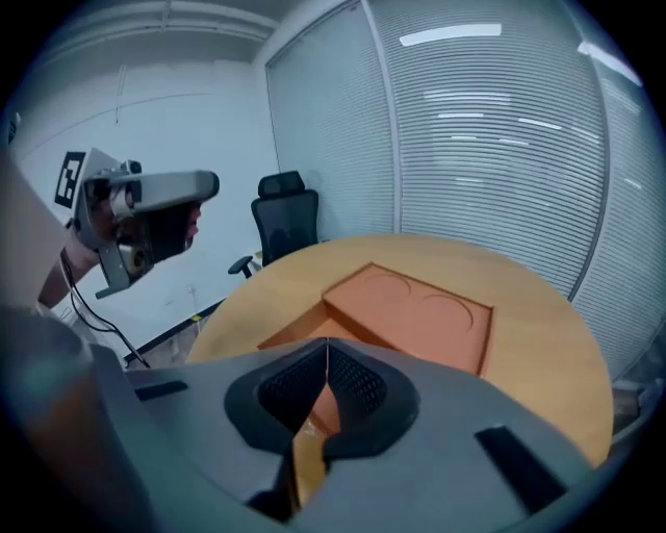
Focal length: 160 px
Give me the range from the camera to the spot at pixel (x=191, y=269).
~1194 mm

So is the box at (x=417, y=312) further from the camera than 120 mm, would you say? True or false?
True

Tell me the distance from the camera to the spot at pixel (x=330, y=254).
~588 mm

